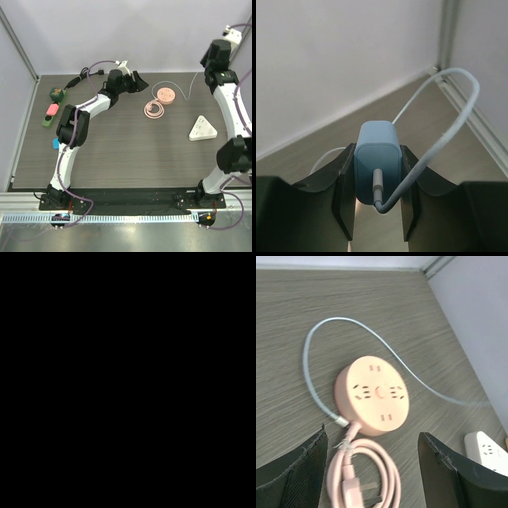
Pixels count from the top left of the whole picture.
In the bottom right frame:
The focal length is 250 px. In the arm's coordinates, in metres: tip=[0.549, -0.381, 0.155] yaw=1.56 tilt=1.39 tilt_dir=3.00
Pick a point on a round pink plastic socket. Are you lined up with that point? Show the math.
Round pink plastic socket: pixel (372, 395)
Where the gripper would land if it went straight down: (294, 472)
Offset right in the image ≈ 0.070 m
Offset up in the image ≈ 0.097 m
Image right, in the arm's axes = (cos(yaw), sin(yaw)) = (cos(1.56), sin(1.56)) = (0.011, 1.000)
Image up, in the arm's axes = (-sin(yaw), cos(yaw)) = (-1.000, 0.011)
Move = offset right * image right + offset up * image up = 0.070 * (0.011, 1.000) + 0.097 * (-1.000, 0.011) = (-0.096, 0.071) m
New position = tip + move = (0.549, -0.381) + (-0.096, 0.071) = (0.453, -0.310) m
Distance to move = sqrt((-0.096)^2 + 0.071^2) = 0.119 m
Lined up (within 0.02 m)? 0.119 >= 0.02, so no
